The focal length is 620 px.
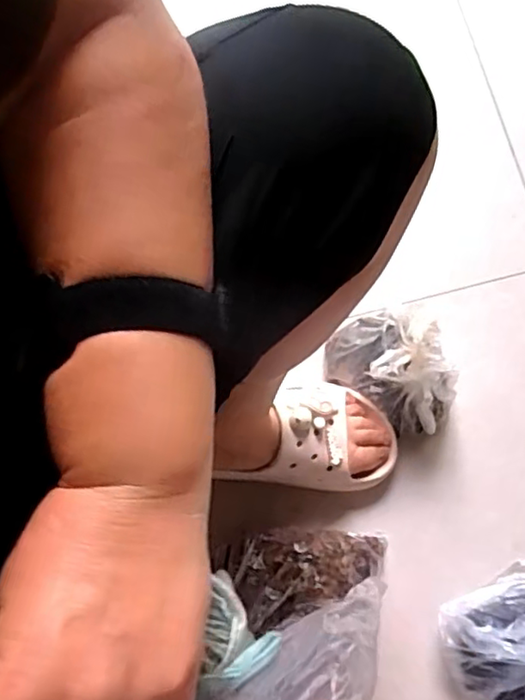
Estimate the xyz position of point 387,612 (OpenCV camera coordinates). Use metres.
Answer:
(0.125, 0.261, 0.594)

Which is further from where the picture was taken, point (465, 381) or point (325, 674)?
point (465, 381)

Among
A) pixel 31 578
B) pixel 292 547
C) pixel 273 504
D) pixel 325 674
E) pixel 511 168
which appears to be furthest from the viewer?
pixel 511 168

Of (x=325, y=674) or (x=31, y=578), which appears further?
(x=325, y=674)

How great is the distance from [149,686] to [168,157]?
18.7 centimetres

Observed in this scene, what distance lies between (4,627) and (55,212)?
14.3 centimetres

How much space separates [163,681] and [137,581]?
3.4 cm

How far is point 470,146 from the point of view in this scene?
0.699 meters

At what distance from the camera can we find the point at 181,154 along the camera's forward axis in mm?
244

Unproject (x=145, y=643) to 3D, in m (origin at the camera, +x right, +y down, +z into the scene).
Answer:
(-0.039, 0.101, 0.210)

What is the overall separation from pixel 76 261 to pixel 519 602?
542 mm

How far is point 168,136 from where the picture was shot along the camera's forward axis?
239mm

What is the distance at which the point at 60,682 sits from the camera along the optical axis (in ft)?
0.638

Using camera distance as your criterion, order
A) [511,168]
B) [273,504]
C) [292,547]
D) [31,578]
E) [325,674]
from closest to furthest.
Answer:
[31,578] < [325,674] < [292,547] < [273,504] < [511,168]

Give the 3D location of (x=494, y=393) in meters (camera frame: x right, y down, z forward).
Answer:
(0.253, 0.050, 0.654)

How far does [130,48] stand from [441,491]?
52.5cm

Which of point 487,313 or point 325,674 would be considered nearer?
point 325,674

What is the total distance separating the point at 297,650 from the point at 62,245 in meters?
0.246

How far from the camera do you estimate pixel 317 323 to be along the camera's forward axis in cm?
35.4

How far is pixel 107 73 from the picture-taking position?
0.231m

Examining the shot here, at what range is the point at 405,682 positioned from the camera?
1.918 ft

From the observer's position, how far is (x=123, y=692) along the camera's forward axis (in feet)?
0.659

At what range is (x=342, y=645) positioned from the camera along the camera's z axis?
33.2 centimetres
